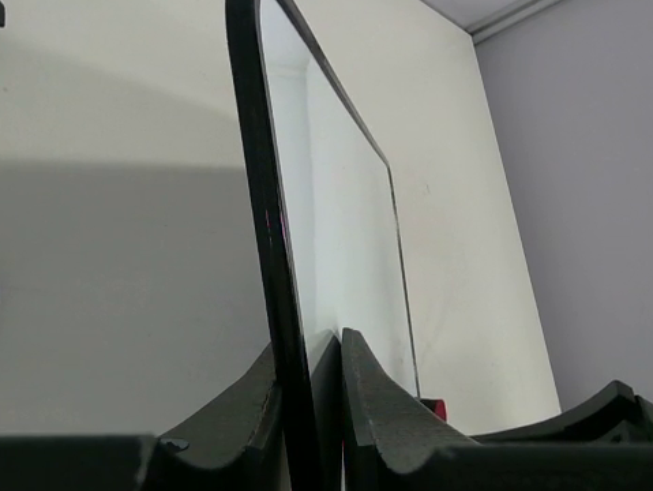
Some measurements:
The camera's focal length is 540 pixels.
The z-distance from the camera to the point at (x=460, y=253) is 26.8 inches.
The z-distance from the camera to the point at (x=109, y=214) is 12.6 inches.
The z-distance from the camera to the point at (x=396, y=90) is 25.9 inches.
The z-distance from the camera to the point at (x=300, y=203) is 4.6 inches.
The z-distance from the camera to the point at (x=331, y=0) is 23.5 inches.
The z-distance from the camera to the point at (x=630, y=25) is 33.3 inches.
